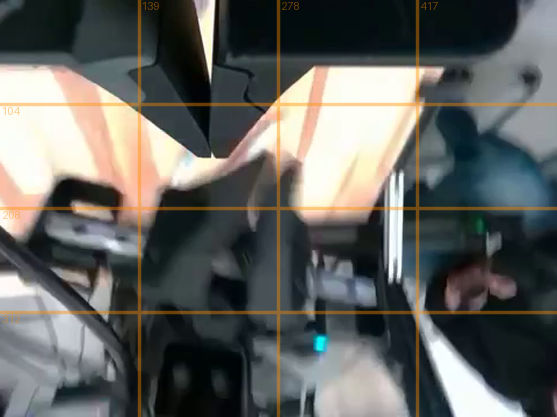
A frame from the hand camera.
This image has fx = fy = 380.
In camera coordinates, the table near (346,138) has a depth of 19 inches.
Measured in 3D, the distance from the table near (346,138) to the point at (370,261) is 8 inches.
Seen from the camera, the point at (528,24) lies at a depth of 51 inches.
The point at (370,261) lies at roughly 23 inches from the camera.
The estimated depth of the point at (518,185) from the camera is 36 inches.
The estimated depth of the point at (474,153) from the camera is 38 inches.
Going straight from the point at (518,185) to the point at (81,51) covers 42 inches.
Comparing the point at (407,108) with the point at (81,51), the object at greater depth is the point at (407,108).
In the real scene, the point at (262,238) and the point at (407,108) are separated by 14 inches, point to point.
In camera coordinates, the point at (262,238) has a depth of 6 inches.
